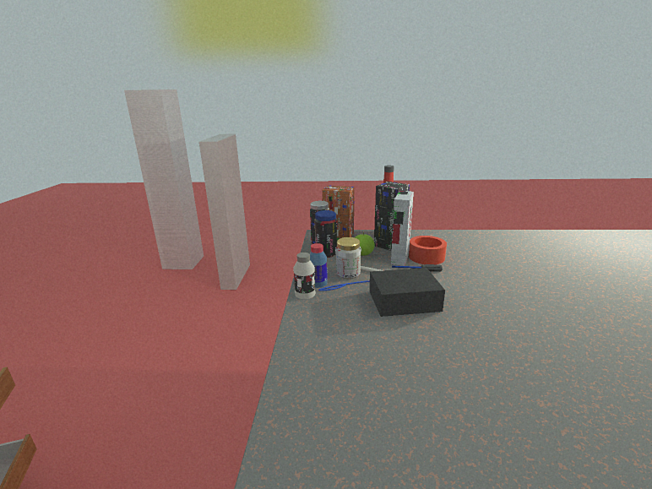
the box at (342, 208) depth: 46.1 in
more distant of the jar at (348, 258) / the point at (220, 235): The point at (220, 235)
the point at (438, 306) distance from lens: 31.5 in
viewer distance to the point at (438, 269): 38.4 in
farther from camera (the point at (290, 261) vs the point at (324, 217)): The point at (290, 261)
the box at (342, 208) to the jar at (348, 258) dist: 11.3 in
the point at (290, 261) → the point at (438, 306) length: 86.5 in
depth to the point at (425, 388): 23.7 in
